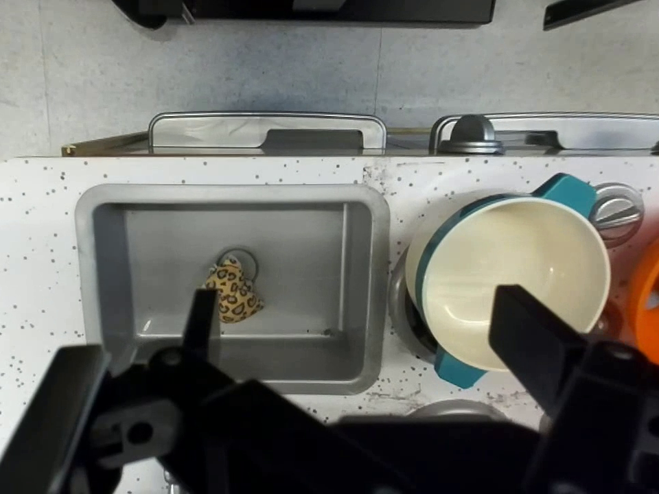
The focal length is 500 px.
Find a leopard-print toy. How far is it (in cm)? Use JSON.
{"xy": [234, 291], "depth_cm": 47.8}
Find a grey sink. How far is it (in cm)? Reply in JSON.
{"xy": [232, 194], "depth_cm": 41.9}
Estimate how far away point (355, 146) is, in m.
0.525
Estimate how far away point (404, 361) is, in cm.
46.0
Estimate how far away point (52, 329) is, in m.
0.446
